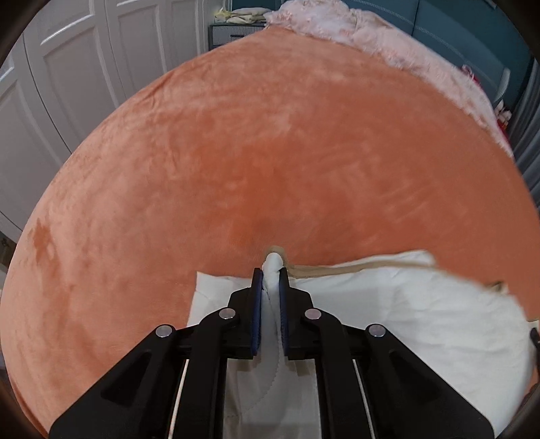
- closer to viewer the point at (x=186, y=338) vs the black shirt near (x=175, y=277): not in frame
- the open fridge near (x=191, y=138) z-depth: not in this picture
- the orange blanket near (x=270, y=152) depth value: 23.0 centimetres
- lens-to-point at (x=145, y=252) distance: 15.5 centimetres
